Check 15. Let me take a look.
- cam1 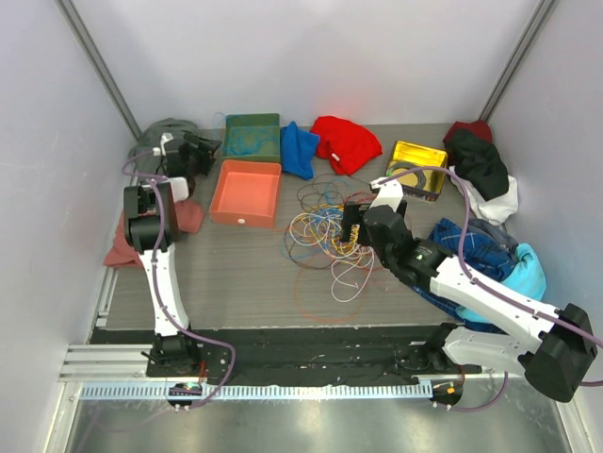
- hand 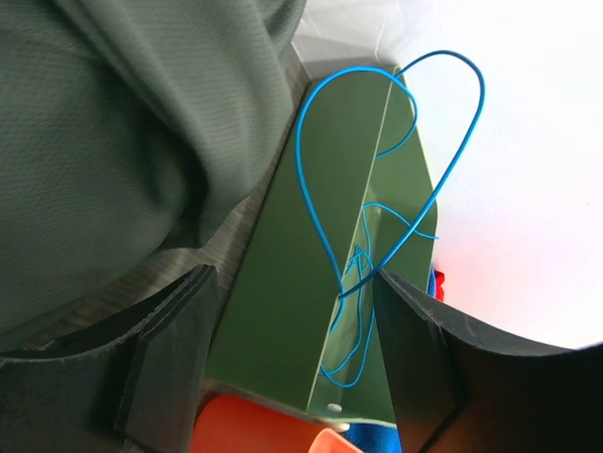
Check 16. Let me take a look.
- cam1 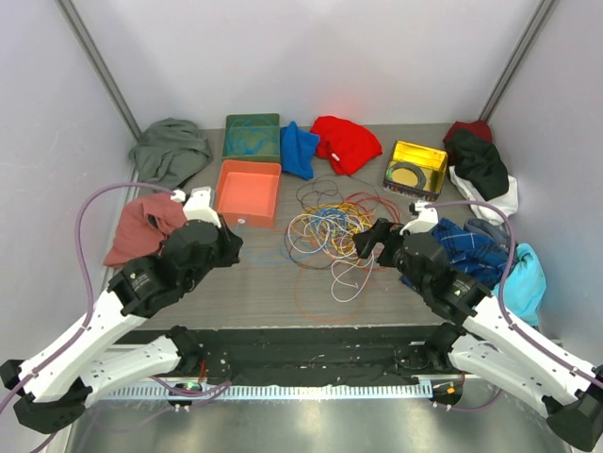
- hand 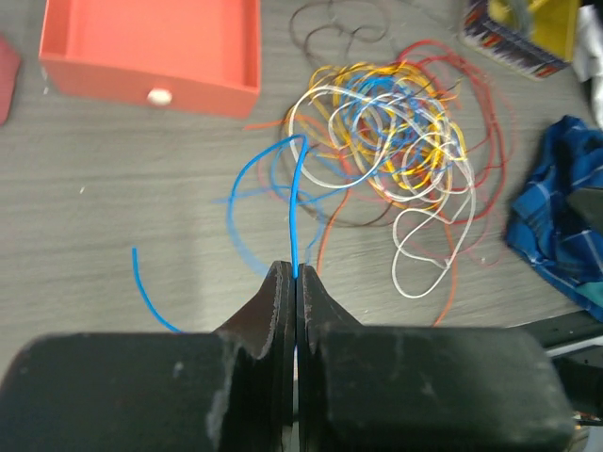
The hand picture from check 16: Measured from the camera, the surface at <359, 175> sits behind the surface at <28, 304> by 5.1 inches.
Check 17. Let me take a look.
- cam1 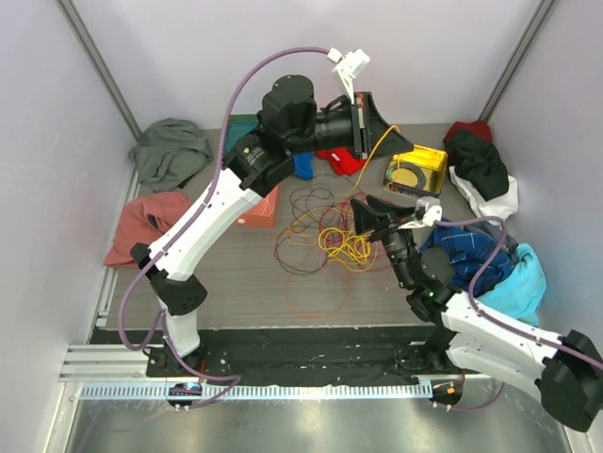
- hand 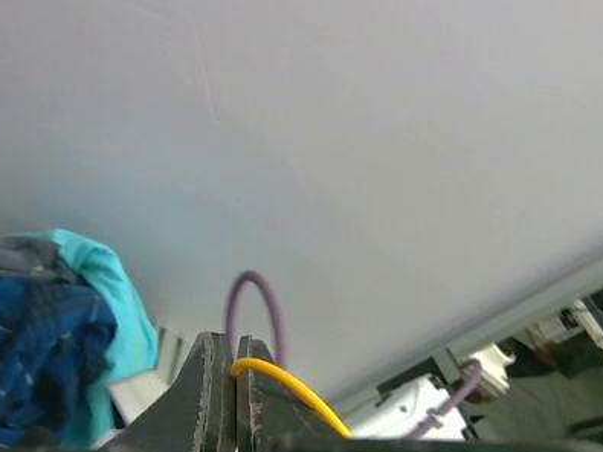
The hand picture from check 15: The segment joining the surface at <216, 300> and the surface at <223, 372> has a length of 1.6 inches.
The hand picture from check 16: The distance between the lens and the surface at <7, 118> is 13.2 inches.
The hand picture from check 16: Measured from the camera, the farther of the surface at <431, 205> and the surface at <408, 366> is the surface at <431, 205>.
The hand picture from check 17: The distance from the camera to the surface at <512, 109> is 23.8 inches.
